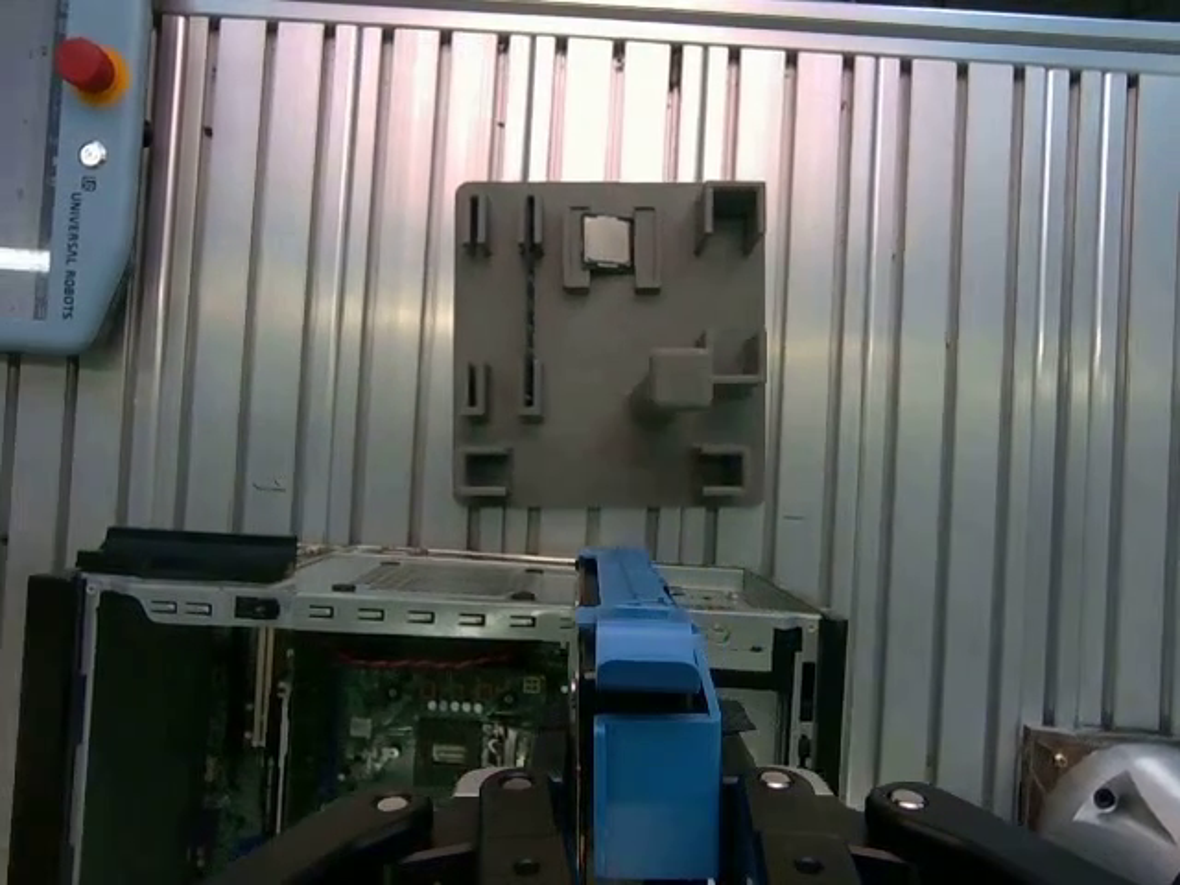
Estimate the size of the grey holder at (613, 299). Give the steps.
Actual span ≈ 21.2 cm
Opposite edges: (610, 185), (610, 504)
Span in the image = 504 − 185 = 319 px
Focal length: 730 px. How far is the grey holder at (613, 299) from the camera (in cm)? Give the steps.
Depth = focal length × actual span ÷ span in the image = 730 × 21.2 ÷ 319 = 48.5 cm
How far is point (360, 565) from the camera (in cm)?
39.9
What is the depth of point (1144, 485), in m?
0.49
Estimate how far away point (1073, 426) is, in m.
0.49
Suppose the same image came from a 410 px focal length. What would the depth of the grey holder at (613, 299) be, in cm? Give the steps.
Depth = focal length × actual span ÷ span in the image = 410 × 21.2 ÷ 319 = 27.2 cm
